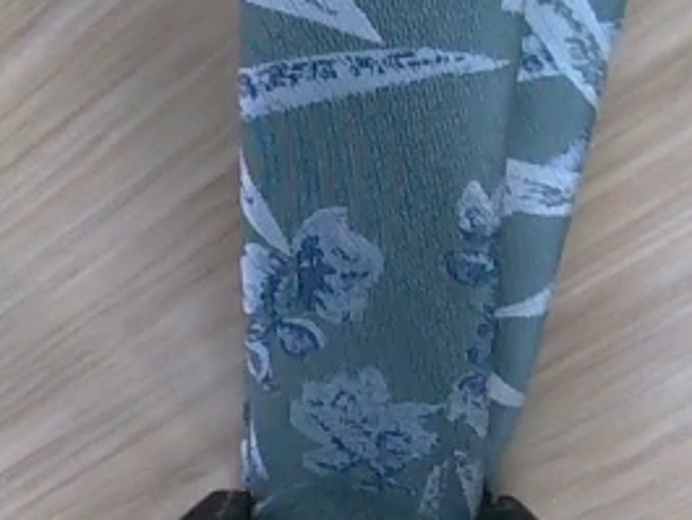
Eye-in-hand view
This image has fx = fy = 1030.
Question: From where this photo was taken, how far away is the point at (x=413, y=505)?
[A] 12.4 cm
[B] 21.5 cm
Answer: [A]

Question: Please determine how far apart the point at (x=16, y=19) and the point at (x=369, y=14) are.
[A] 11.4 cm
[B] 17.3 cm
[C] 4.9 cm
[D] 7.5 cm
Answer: [C]

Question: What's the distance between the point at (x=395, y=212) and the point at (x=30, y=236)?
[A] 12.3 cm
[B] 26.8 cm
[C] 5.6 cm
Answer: [C]

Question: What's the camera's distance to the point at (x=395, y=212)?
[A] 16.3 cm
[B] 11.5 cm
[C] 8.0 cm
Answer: [B]

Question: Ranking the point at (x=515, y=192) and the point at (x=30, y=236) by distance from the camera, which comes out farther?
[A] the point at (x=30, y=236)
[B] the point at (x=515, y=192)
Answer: [A]

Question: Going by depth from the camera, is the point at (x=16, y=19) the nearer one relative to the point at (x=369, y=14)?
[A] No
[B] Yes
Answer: [A]

